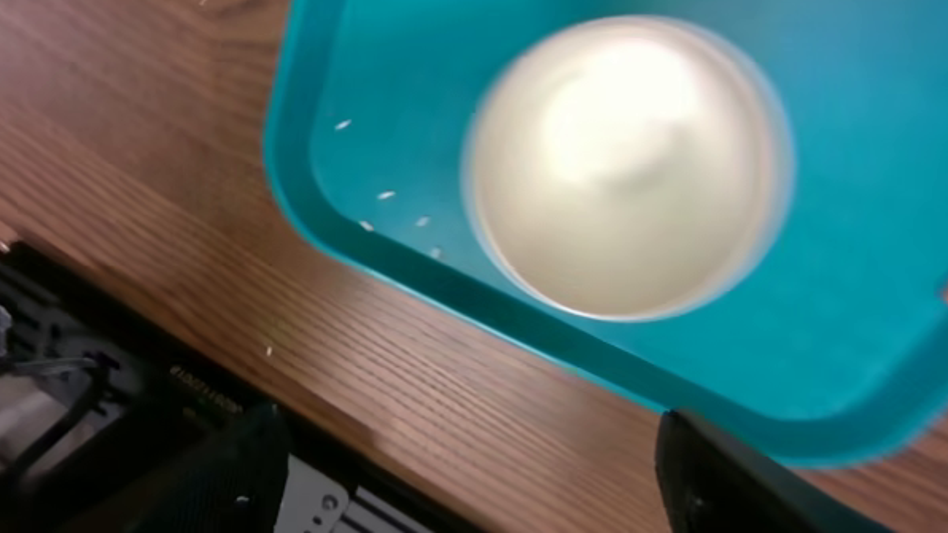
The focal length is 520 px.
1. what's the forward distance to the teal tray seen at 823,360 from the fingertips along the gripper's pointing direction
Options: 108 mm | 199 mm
108 mm
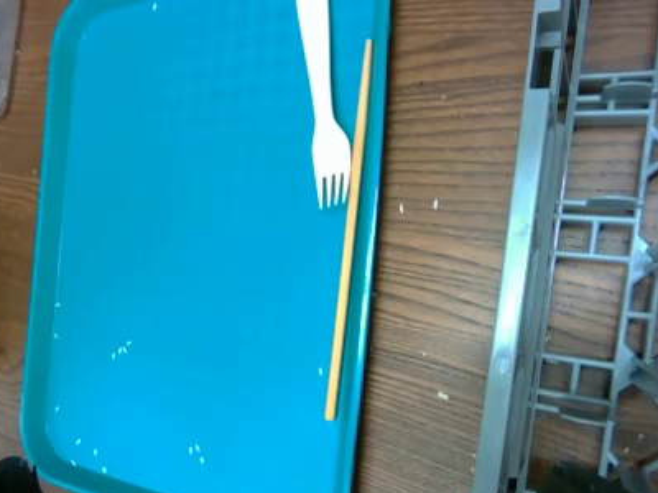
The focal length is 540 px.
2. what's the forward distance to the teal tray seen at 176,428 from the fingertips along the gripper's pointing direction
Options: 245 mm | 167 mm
245 mm
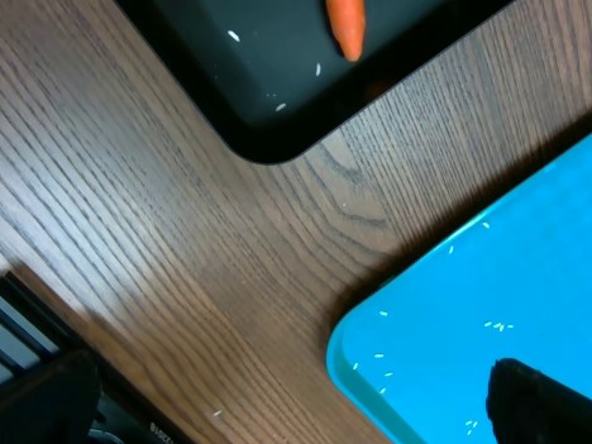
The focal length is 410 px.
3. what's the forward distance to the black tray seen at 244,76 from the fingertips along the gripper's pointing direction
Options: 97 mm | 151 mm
151 mm
